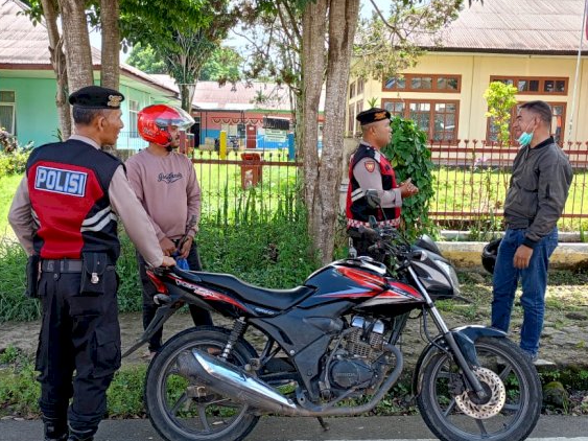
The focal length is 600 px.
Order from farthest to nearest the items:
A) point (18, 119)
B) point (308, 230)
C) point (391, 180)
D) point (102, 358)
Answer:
point (18, 119), point (308, 230), point (391, 180), point (102, 358)

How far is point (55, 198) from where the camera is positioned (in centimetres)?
291

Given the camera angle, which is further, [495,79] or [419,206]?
[495,79]

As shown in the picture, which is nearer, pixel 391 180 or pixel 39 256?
pixel 39 256

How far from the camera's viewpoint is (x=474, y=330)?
3.37 meters

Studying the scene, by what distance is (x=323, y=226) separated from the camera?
240 inches

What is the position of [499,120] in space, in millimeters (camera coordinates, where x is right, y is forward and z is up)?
(5596, 16226, 2717)

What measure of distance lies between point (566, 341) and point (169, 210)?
3.20 metres

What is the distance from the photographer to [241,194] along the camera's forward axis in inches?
269

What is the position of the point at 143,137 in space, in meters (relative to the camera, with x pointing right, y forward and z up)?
(-1.05, 4.14, 0.58)

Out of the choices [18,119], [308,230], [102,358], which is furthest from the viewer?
[18,119]

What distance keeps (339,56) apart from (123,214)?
3.60m

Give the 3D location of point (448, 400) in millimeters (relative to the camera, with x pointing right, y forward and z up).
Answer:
(987, 3848, -1150)

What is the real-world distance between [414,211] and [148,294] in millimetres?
3234

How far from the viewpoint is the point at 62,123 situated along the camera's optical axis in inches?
250

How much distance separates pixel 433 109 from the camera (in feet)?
67.3

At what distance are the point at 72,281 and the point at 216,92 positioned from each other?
43.0 m

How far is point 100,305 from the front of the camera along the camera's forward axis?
3005 millimetres

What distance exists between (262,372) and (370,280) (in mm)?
791

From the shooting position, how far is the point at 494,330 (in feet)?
11.1

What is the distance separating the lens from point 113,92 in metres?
3.07

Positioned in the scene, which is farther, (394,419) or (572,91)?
(572,91)

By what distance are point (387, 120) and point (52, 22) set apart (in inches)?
158
